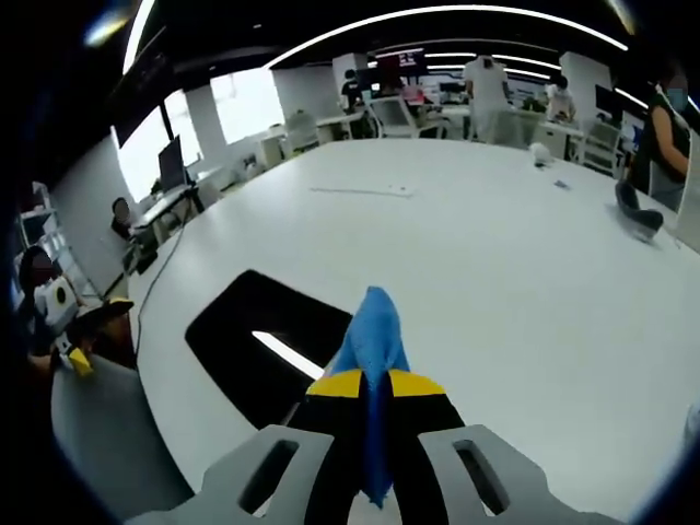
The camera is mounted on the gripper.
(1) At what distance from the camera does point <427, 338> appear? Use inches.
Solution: 8.3 inches from the camera.
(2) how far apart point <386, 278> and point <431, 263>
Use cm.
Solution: About 6.3 centimeters.
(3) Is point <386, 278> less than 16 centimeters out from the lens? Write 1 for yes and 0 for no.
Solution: 0
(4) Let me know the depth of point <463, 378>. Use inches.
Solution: Maybe 6.8 inches.
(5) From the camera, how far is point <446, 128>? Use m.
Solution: Maybe 1.962 meters.
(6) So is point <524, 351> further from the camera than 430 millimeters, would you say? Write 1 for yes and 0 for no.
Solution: 0
